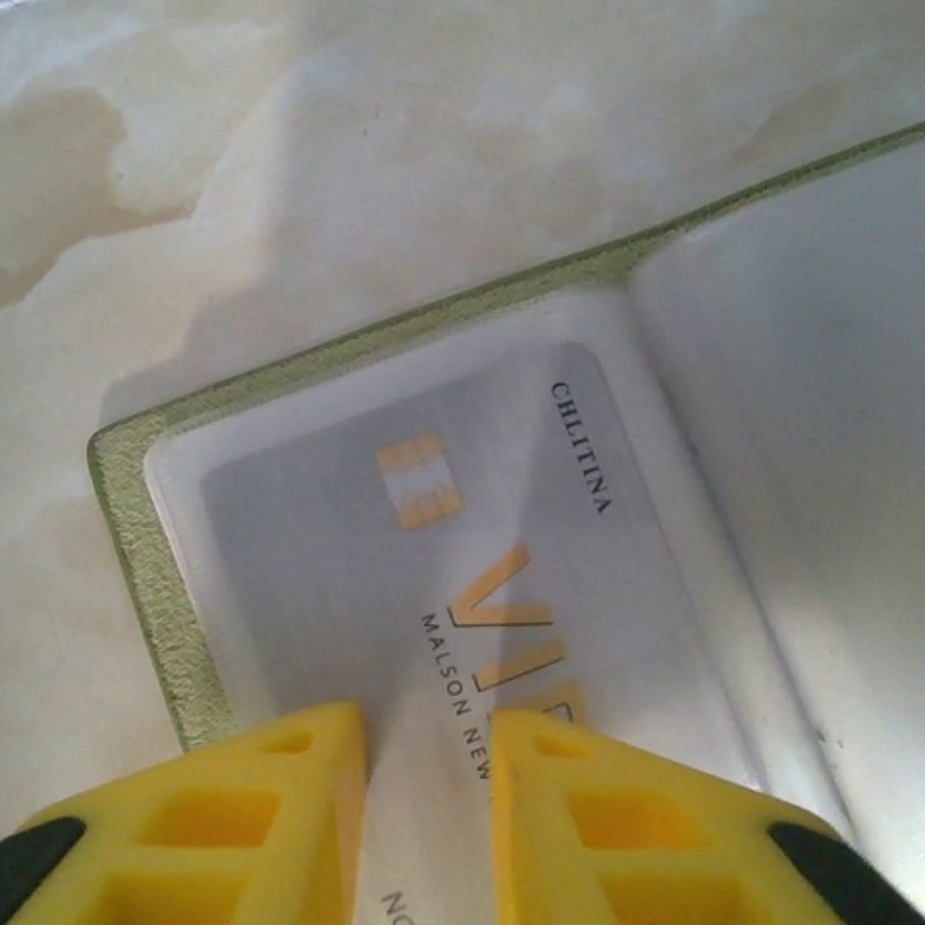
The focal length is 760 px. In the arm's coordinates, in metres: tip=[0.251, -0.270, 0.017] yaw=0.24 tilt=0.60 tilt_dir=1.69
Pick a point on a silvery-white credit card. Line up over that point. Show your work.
Silvery-white credit card: at (417, 538)
Where the gripper would land: (424, 742)
Offset right in the image: about -0.001 m
Offset up in the image: about 0.025 m
Image right, in the arm's axes = (cos(yaw), sin(yaw)) = (cos(0.24), sin(0.24)) = (0.971, 0.238)
Image up, in the arm's axes = (-sin(yaw), cos(yaw)) = (-0.238, 0.971)
Move = offset right * image right + offset up * image up = -0.001 * (0.971, 0.238) + 0.025 * (-0.238, 0.971) = (-0.007, 0.024) m
Goal = tip + move = (0.251, -0.270) + (-0.007, 0.024) = (0.244, -0.246) m
Length of the move = sqrt((-0.007)^2 + 0.024^2) = 0.025 m
Lined up before the move (within 0.02 m)? 0.025 >= 0.02, so no
